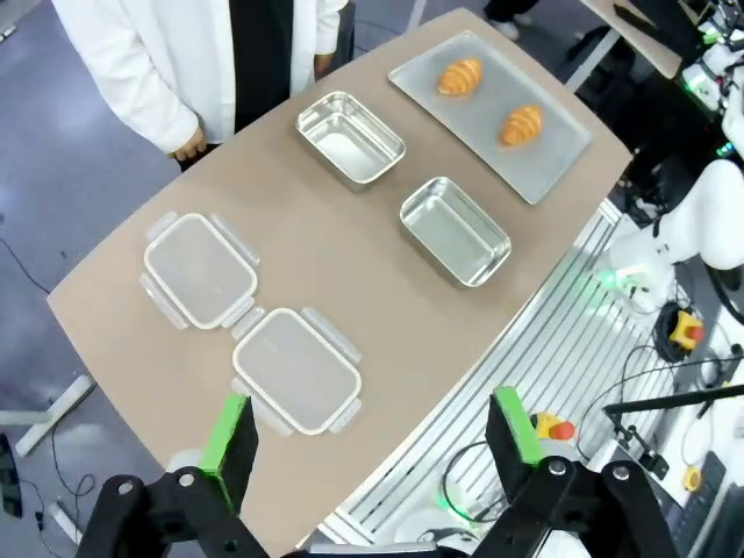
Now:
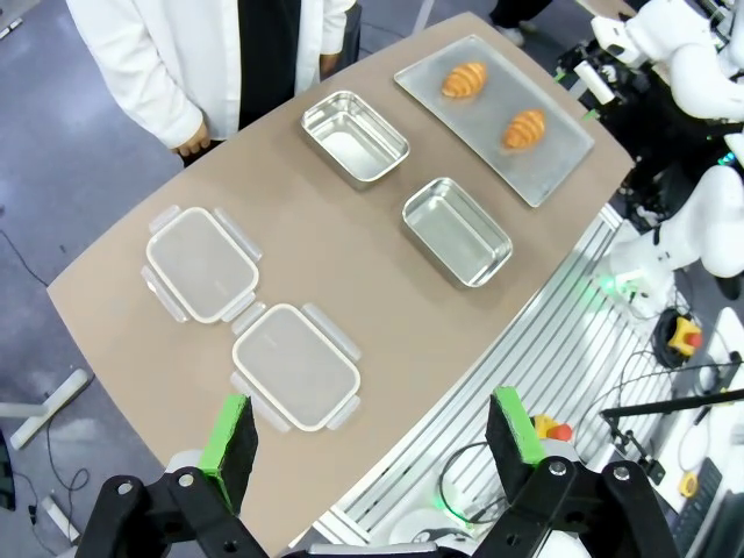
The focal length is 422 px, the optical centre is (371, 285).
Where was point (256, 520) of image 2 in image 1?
[258, 523]
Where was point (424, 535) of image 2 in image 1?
[429, 535]
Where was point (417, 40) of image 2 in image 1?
[412, 37]
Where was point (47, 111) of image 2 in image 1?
[43, 117]
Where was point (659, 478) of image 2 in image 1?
[663, 473]
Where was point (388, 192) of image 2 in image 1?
[385, 193]
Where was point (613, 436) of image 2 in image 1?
[615, 432]
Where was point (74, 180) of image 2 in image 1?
[73, 186]
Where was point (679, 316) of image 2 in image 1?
[680, 310]
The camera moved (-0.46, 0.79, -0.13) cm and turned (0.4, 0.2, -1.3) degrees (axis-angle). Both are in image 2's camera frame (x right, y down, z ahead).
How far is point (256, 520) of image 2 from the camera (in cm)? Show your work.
In image 1: (258, 523)
Lens distortion: too large to triangulate
Depth ≈ 56.3 cm
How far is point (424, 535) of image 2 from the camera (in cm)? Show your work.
In image 1: (429, 535)
Lens distortion: too large to triangulate
Depth ≈ 61.2 cm
